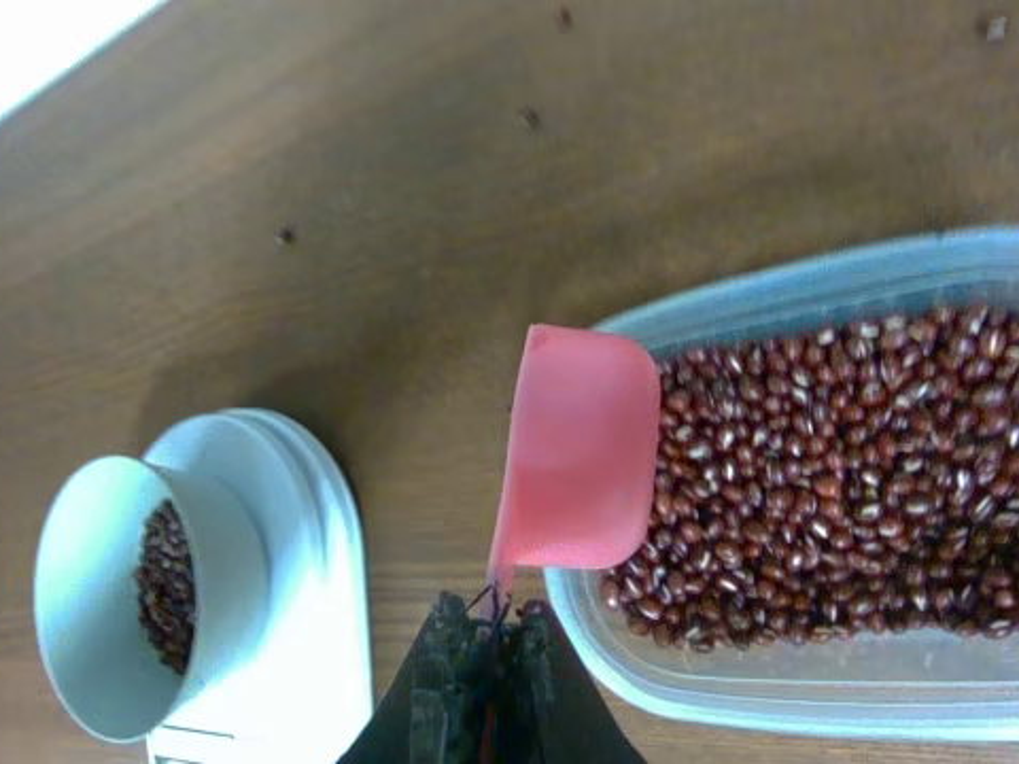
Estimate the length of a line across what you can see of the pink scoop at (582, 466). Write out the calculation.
Physical size ≈ 2.5 cm
Edge pixels: (507, 455), (652, 477)
Size in pixels = sqrt((652 - 507)^2 + (477 - 455)^2) = 147 px
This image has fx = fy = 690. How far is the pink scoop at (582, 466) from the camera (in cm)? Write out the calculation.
Depth = focal length * physical size / size in pixels = 690 * 2.5 / 147 = 11.7 cm
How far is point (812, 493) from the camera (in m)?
0.202
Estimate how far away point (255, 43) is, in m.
0.416
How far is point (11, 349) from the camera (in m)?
0.525
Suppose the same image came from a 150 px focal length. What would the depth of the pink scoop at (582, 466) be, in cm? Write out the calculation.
Depth = focal length * physical size / size in pixels = 150 * 2.5 / 147 = 2.6 cm
